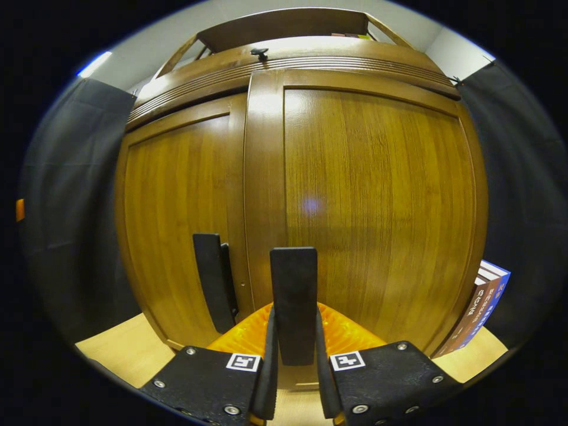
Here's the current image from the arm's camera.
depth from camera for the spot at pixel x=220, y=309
Close to 19.6 cm.
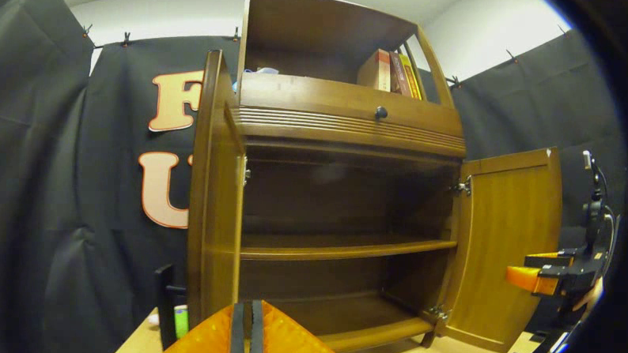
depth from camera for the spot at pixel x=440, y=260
Close to 60.3 cm.
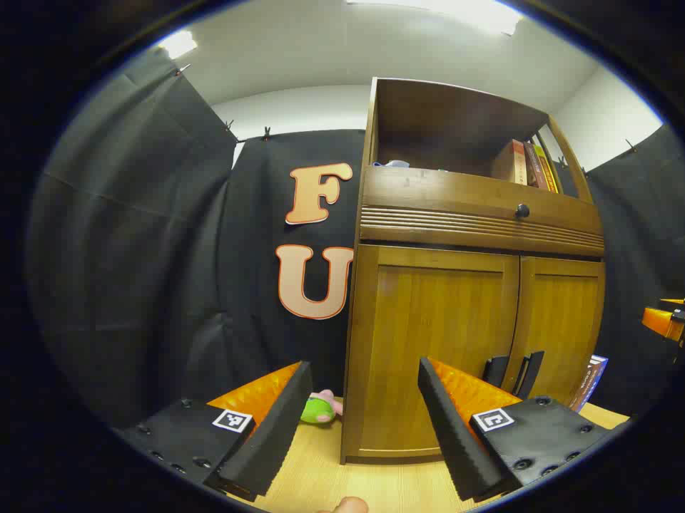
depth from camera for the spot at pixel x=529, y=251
Close to 30.3 cm.
